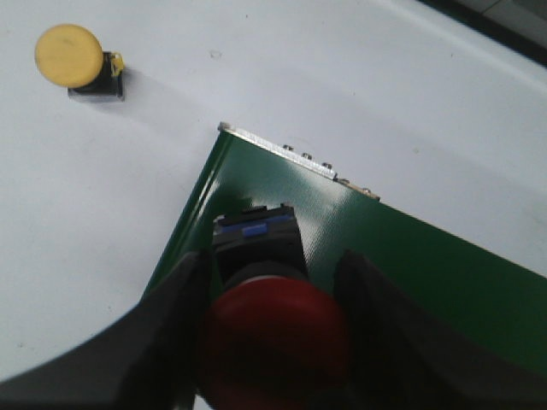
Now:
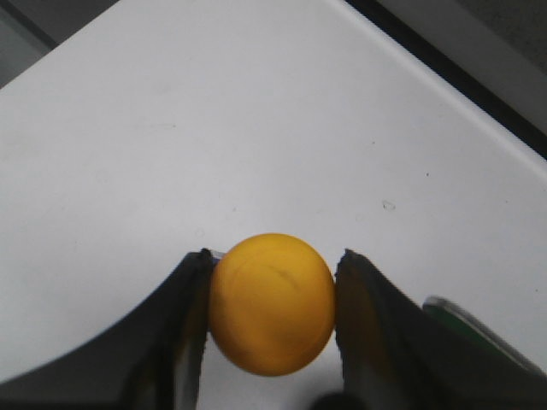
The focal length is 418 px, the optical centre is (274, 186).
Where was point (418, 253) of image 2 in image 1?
[246, 86]
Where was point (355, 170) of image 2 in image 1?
[179, 27]
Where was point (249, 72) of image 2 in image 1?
out of view
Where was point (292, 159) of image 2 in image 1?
[120, 31]
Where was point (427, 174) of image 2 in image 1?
[246, 13]
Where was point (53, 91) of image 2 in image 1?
out of view
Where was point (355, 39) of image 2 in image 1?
out of view
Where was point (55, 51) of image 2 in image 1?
out of view
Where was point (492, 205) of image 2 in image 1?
[309, 27]
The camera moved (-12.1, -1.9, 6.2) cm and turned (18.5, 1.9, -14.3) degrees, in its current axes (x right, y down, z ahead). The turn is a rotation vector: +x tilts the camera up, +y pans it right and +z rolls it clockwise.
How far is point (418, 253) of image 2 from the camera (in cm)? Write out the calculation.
Same point in image 1: (246, 86)
Lens distortion: small
Corrected for the turn = (246, 86) rotated by (-18.5, -1.9, 14.3) degrees = (241, 216)
Shift in x = 241 - 418 = -177 px
Pixels from centre = 241 - 274 = -33 px
Depth = (focal length × move right - pixels from centre × move ahead) / shift = (418 × (-12.1) - (-33) × 6.2) / (-177) = (-5057.8 - (-204.6)) / (-177) = -4853.2 / (-177) = 27.4 cm
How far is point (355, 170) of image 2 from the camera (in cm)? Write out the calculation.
Same point in image 1: (179, 27)
Lens distortion: small
Corrected for the turn = (179, 27) rotated by (-18.5, -1.9, 14.3) degrees = (195, 149)
Shift in x = 195 - 355 = -160 px
Pixels from centre = 195 - 274 = -79 px
Depth = (focal length × move right - pixels from centre × move ahead) / shift = (418 × (-12.1) - (-79) × 6.2) / (-160) = (-5057.8 - (-489.8)) / (-160) = -4568 / (-160) = 28.6 cm
